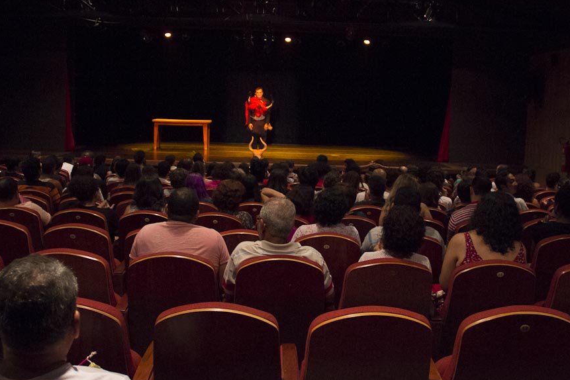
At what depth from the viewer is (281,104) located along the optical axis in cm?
1942

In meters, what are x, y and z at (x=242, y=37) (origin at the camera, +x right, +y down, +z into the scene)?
(-1.12, -4.02, 16.37)

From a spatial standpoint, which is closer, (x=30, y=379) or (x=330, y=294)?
(x=30, y=379)

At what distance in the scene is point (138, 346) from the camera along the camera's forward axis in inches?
127

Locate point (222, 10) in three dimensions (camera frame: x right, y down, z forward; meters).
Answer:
(-1.35, -3.89, 13.44)

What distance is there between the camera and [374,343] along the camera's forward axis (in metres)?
2.09

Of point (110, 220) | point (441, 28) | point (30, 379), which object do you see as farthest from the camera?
point (441, 28)

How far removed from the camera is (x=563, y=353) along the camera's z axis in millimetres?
2118

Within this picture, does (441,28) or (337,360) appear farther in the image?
(441,28)

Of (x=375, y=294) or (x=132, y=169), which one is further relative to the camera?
(x=132, y=169)

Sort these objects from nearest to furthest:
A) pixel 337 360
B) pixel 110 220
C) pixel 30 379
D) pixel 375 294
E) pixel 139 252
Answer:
pixel 30 379
pixel 337 360
pixel 375 294
pixel 139 252
pixel 110 220

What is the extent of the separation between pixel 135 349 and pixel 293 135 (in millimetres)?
16643

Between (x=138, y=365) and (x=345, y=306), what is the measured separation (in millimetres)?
972

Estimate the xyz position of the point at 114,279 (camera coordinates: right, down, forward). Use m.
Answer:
(-1.05, 0.54, 3.88)

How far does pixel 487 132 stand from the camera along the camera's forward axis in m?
15.1

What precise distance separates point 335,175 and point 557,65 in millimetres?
10309

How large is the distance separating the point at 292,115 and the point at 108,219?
14870mm

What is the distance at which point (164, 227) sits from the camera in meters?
3.76

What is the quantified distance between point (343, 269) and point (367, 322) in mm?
1741

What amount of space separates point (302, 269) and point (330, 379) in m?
0.70

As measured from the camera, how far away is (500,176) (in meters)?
7.30

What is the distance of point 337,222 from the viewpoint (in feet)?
13.6

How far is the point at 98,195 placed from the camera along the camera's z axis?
6015 millimetres
